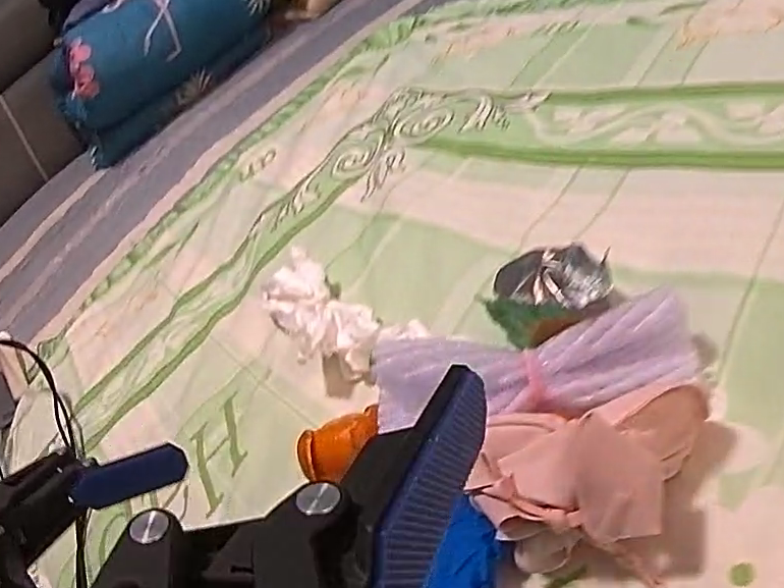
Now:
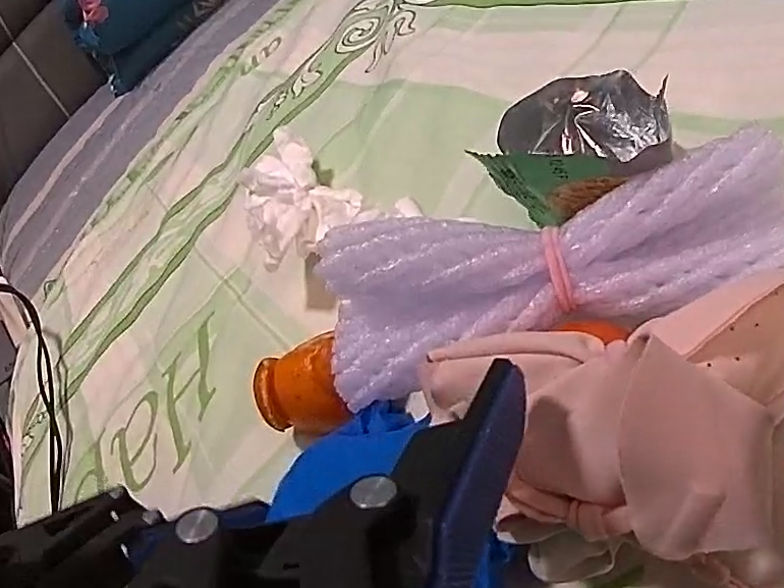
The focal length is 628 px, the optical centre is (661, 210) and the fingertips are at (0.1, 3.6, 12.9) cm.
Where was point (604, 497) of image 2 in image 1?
[565, 504]
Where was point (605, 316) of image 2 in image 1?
[565, 406]
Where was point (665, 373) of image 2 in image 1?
[602, 433]
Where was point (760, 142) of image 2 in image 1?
[668, 296]
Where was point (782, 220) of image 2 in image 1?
[682, 349]
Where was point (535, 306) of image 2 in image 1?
[519, 399]
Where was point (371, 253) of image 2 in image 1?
[411, 361]
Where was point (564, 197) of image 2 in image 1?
[536, 329]
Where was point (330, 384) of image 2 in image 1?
[363, 448]
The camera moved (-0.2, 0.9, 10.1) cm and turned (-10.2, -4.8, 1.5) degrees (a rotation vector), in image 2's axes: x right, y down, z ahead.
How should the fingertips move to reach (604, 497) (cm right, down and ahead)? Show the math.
Same point in image 1: (565, 504)
Lens distortion: too large to triangulate
Depth: about 11.1 cm
Right of the camera: about -1.1 cm
Down from the camera: about 5.5 cm
From the fingertips = (right, down, depth) - fingertips = (-1.1, 5.5, 11.1) - (0.1, 3.6, 12.9) = (-1.2, 1.9, -1.8) cm
Would closing now pinch that exact spot? maybe
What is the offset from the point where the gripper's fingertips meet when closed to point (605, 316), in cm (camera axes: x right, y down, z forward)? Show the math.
Same point in image 1: (565, 406)
Lens distortion: too large to triangulate
Depth: about 17.6 cm
Right of the camera = (x - centre x) * depth / focal length = (605 - 661) * 17.6 / 628 = -1.6 cm
Down from the camera = (y - centre y) * depth / focal length = (316 - 210) * 17.6 / 628 = 3.0 cm
From the fingertips = (right, down, depth) - fingertips = (-1.6, 3.0, 17.6) - (0.1, 3.6, 12.9) = (-1.7, -0.6, 4.7) cm
Would closing now pinch that exact spot? no
